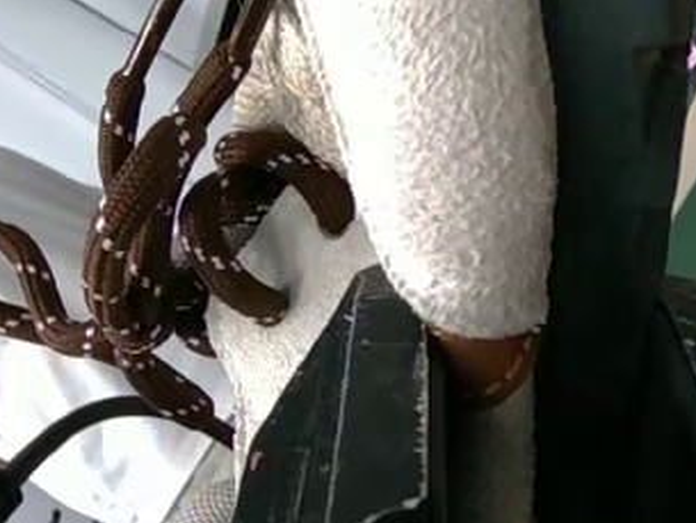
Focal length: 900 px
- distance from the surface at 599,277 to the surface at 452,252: 13 mm.
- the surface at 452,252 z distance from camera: 69 mm.
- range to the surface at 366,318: 77 mm.
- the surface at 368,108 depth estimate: 68 mm.
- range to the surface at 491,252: 68 mm.
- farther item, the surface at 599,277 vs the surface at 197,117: The surface at 197,117.
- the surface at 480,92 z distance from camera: 65 mm.
